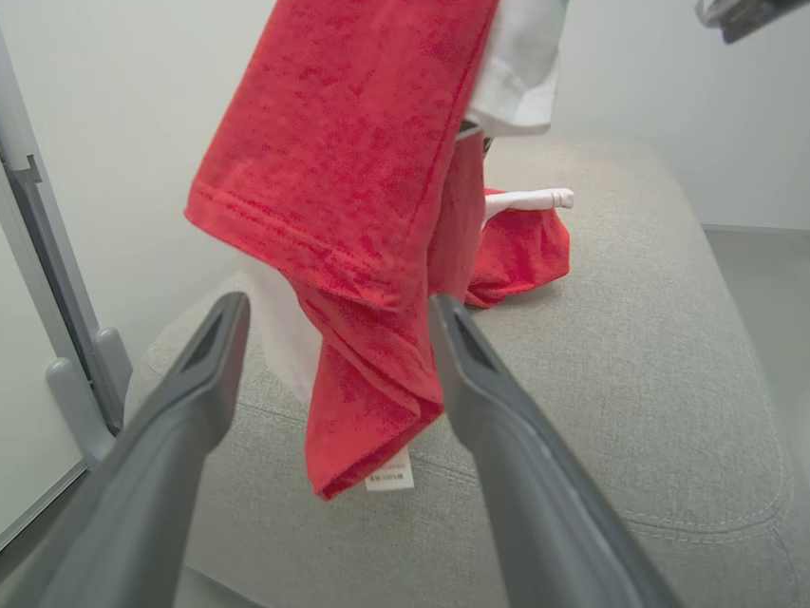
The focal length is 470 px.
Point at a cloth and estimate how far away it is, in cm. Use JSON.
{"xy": [516, 85], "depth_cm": 15.6}
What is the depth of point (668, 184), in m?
0.725
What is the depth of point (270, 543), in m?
0.379
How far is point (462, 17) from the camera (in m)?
0.148
